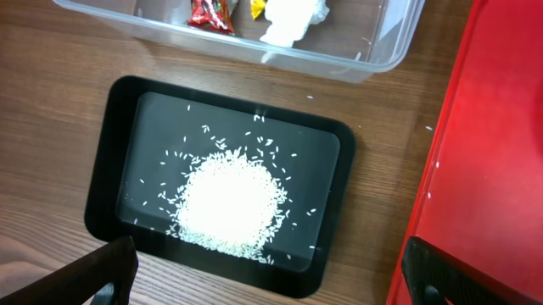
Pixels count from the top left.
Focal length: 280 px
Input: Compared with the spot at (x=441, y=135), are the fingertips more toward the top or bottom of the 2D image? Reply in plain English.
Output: The fingertips are closer to the bottom edge than the spot at (x=441, y=135).
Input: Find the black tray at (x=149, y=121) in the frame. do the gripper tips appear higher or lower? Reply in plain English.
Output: In the frame, the gripper tips appear lower than the black tray at (x=149, y=121).
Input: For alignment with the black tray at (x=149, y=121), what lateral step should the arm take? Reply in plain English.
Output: The horizontal offset in the image from the tool tip to the black tray at (x=149, y=121) is 15 cm to the left.
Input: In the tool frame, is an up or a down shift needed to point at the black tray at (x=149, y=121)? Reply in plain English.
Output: For pointing at the black tray at (x=149, y=121), the required vertical shift in the gripper's own frame is down.
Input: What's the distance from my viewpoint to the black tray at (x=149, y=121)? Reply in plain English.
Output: From the lens, the black tray at (x=149, y=121) is about 33 cm away.
